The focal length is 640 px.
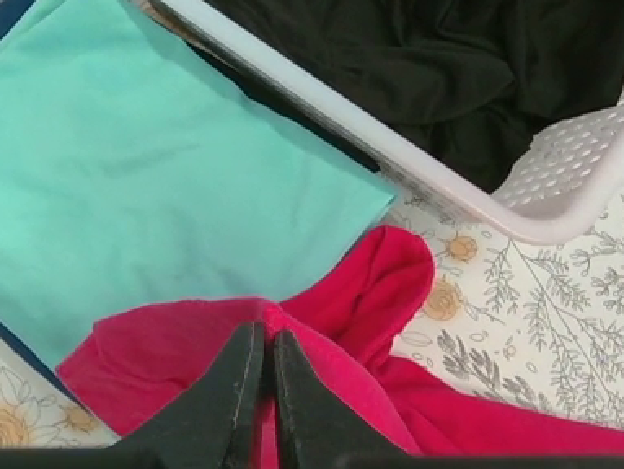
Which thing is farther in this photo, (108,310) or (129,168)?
(129,168)

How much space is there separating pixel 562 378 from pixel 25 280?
0.334m

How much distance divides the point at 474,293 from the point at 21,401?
0.964 ft

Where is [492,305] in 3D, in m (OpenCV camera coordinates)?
(0.118, 0.047, 0.425)

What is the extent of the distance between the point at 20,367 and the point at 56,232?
9.4cm

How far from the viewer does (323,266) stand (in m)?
0.363

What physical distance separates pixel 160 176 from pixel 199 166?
23 mm

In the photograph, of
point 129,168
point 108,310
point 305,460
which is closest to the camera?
point 305,460

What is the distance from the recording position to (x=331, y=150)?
0.385 metres

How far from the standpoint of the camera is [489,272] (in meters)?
0.431

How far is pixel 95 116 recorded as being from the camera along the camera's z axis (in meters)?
0.376

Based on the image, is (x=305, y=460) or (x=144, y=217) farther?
(x=144, y=217)

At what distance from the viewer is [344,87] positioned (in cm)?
42.0

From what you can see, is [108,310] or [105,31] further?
[105,31]

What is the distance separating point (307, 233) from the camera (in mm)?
366

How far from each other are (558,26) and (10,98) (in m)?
0.346

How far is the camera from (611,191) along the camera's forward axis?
342 millimetres

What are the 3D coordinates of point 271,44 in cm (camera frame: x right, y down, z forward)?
(-2.7, -12.4, 42.4)

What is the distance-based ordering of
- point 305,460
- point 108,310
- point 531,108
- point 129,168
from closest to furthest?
point 305,460 → point 108,310 → point 129,168 → point 531,108

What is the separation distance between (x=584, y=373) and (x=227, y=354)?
1.189ft

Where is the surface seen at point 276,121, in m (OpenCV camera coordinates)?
(-0.022, -0.068, 0.391)

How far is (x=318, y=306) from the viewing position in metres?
0.356

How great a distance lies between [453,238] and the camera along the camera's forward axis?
435 mm
